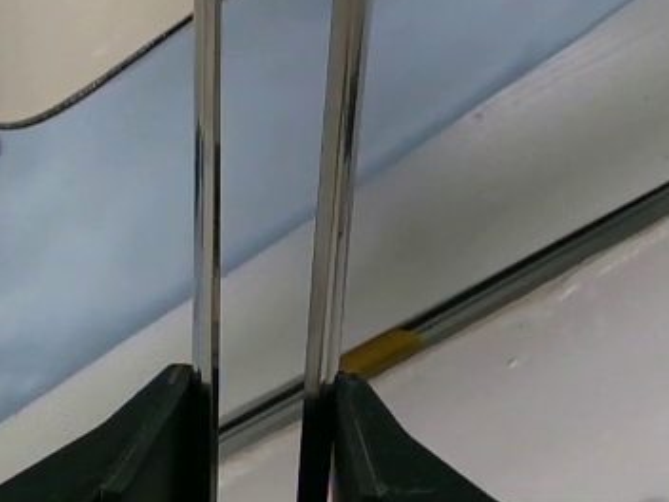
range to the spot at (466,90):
25.9 centimeters
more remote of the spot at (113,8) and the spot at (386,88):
The spot at (386,88)
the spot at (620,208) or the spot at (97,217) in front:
The spot at (97,217)
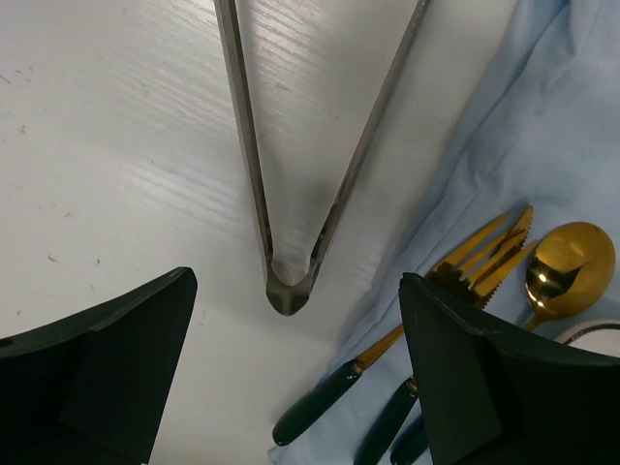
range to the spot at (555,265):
17.7 centimeters
